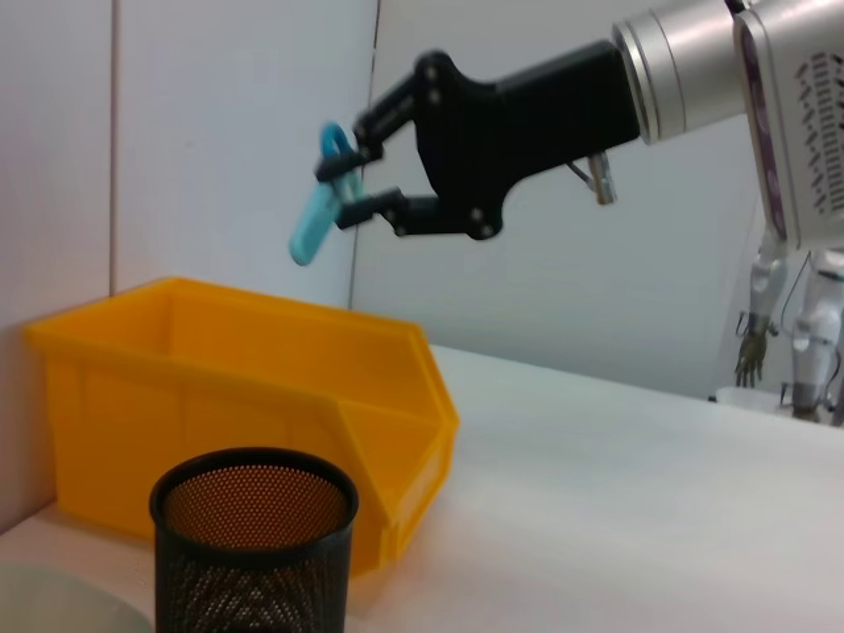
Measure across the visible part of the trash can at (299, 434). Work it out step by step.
Actual size ≈ 24.9 cm
Edges: (42, 386), (451, 463)
Size in pixels = √((451 − 42)² + (463 − 386)²) = 416 px
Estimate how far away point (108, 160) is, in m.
0.48
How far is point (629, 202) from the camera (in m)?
0.81
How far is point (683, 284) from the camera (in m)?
0.82
